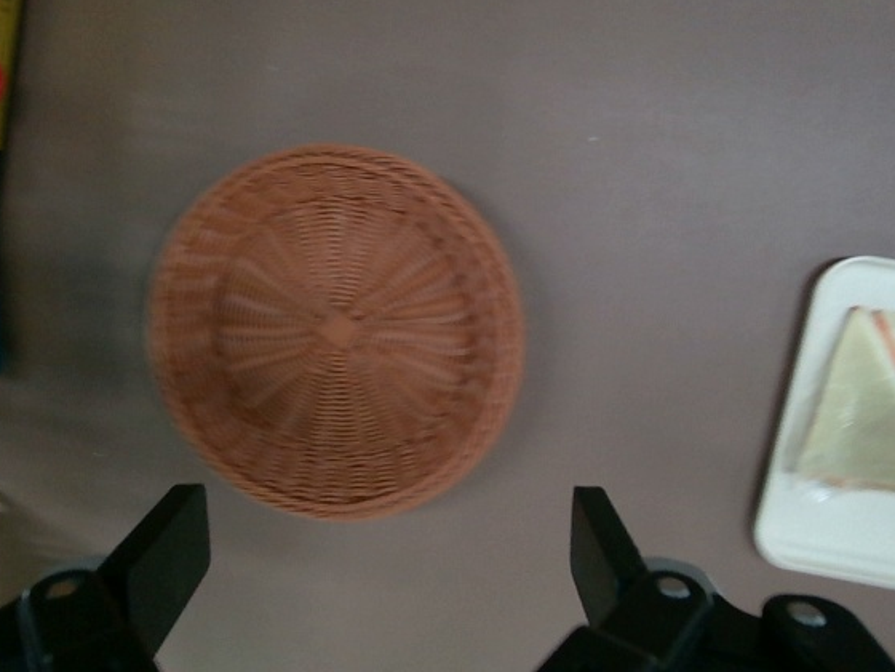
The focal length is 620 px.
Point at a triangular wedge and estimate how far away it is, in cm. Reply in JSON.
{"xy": [871, 407], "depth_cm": 50.1}
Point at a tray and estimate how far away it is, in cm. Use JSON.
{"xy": [836, 536], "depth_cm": 51.6}
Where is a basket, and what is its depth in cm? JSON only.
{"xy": [339, 332], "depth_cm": 51.6}
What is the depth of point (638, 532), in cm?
53.3
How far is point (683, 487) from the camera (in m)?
0.525
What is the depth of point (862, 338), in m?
0.495
